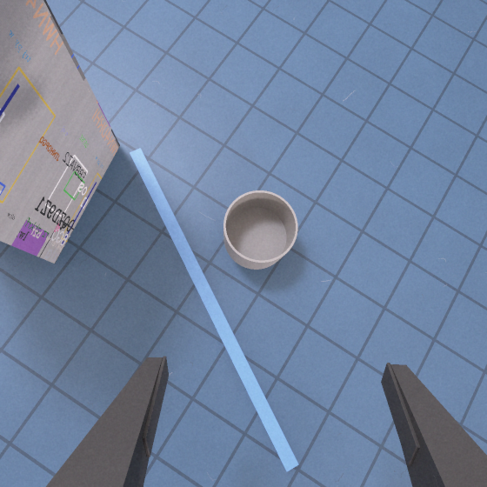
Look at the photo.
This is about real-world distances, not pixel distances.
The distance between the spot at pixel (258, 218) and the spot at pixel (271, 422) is 5.4 inches.
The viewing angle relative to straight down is 13 degrees.
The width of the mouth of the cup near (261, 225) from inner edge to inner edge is 1.8 inches.
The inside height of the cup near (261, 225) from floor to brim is 1.1 inches.
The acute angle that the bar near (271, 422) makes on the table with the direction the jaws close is 61 degrees.
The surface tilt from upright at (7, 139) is 0 degrees.
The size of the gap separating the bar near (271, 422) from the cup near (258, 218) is 0.9 inches.
